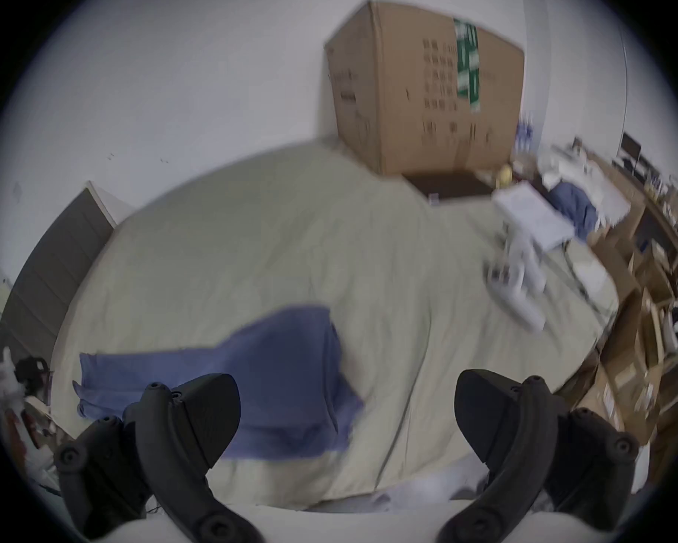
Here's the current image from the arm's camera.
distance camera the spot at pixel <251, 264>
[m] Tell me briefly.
0.380 m from the camera.
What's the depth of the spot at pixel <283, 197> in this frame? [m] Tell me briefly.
Close to 0.535 m.
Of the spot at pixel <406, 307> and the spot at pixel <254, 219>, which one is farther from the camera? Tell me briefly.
The spot at pixel <254, 219> is further away.
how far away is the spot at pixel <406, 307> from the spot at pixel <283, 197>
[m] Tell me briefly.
I'd say 0.426 m.
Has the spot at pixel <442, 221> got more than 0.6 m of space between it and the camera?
Nope.
